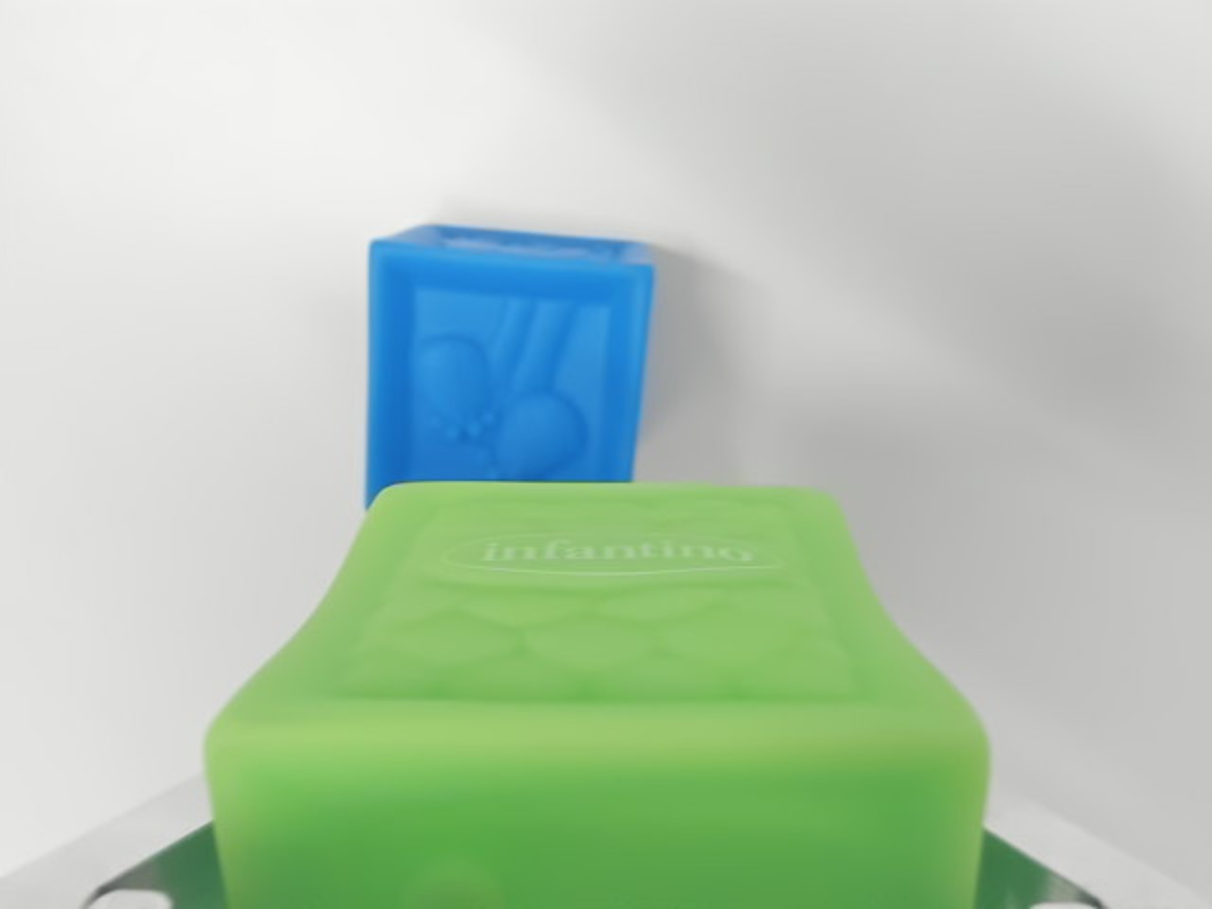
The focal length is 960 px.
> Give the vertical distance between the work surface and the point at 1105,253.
around 0.0 inches
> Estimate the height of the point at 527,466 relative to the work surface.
around 1.9 inches
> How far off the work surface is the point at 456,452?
around 1.9 inches
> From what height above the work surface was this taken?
around 9.1 inches
